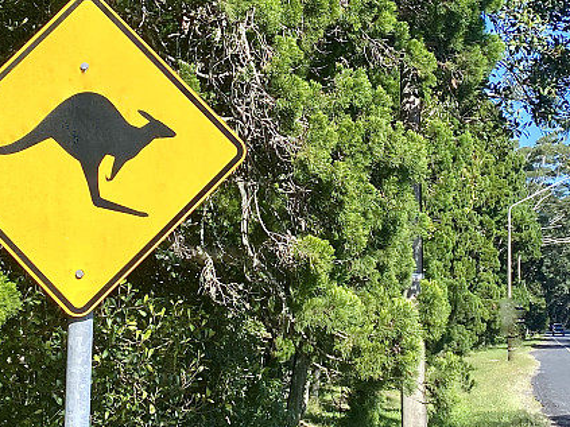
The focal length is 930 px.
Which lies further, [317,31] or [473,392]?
[473,392]

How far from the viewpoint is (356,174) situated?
4969mm

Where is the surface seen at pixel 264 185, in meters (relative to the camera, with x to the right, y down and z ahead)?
(-0.11, -0.16, 5.20)

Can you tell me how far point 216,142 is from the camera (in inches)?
101

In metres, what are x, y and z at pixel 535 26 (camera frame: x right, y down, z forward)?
(2.90, -2.16, 10.52)

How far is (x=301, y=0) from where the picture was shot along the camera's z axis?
498 cm

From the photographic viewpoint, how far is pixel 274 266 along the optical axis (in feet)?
17.7

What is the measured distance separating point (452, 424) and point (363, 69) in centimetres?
1190

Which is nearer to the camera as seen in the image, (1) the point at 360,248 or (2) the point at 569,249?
(1) the point at 360,248

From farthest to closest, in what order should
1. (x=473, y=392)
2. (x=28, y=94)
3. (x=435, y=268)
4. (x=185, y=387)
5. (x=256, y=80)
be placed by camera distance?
(x=473, y=392), (x=435, y=268), (x=185, y=387), (x=256, y=80), (x=28, y=94)

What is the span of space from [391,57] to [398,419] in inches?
527

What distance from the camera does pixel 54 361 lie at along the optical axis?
560 cm

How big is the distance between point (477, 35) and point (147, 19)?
8.64 ft

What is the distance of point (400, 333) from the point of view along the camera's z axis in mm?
5780

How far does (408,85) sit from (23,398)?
3.12 metres

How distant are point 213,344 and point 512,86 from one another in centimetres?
558

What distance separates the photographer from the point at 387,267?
5.83 meters

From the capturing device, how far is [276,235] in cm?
525

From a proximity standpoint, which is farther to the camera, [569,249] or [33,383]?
[569,249]

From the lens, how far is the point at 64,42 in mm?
2503

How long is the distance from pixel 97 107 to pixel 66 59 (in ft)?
0.50

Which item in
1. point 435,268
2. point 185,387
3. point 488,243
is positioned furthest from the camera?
point 488,243

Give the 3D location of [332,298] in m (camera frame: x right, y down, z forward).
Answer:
(0.26, 0.46, 5.12)
